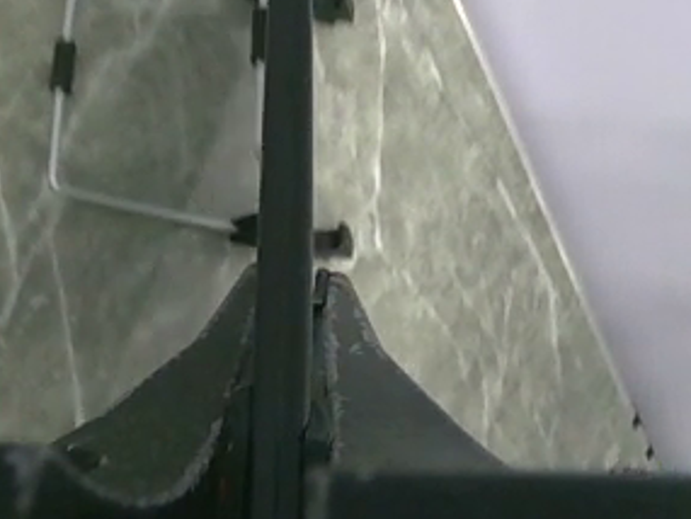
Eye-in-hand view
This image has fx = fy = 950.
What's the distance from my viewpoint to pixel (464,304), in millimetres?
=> 638 mm
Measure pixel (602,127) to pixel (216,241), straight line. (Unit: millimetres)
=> 355 mm
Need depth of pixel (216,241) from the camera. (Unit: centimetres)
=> 50.6 cm
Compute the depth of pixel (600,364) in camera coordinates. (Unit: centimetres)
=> 73.9 cm
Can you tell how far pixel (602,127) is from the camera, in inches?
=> 28.4 in
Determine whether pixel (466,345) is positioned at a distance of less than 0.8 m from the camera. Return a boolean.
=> true
